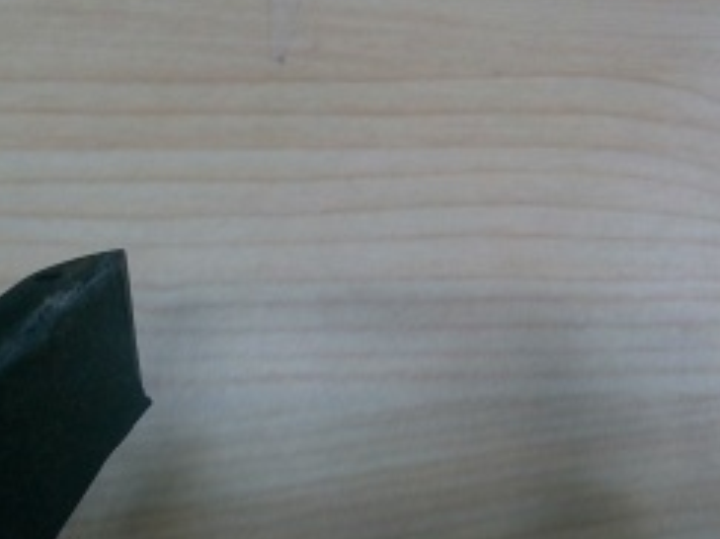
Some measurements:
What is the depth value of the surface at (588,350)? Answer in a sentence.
The camera sees the surface at (588,350) at a depth of 12.4cm.
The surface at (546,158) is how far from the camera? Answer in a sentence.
The surface at (546,158) has a depth from the camera of 14.8cm.
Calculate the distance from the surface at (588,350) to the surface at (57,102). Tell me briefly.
Straight-line distance, the surface at (588,350) to the surface at (57,102): 12.8cm.
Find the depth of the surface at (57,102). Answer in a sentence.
Measured from the camera, the surface at (57,102) is 14.9cm away.
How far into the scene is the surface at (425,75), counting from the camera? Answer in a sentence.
The camera is separated from the surface at (425,75) by 16.0cm.
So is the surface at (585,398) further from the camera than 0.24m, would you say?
no
